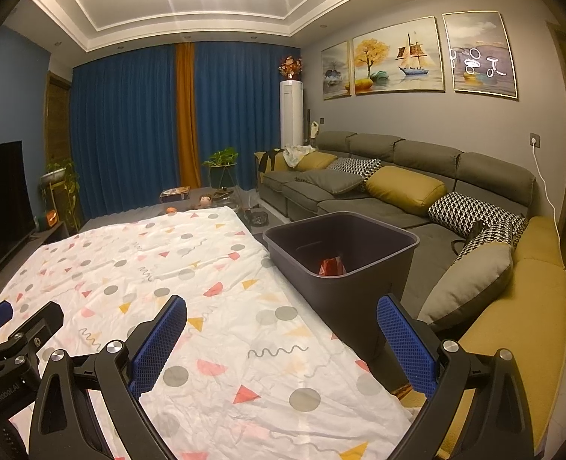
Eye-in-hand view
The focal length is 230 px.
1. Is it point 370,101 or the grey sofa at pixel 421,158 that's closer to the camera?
The grey sofa at pixel 421,158
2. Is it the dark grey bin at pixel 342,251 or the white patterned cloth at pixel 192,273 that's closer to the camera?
The white patterned cloth
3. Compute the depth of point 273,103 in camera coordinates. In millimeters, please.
3155 millimeters
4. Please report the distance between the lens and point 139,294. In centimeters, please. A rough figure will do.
33 centimeters
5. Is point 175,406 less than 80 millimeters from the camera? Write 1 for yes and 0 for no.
0
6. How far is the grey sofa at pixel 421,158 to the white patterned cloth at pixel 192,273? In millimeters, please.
1815 millimeters
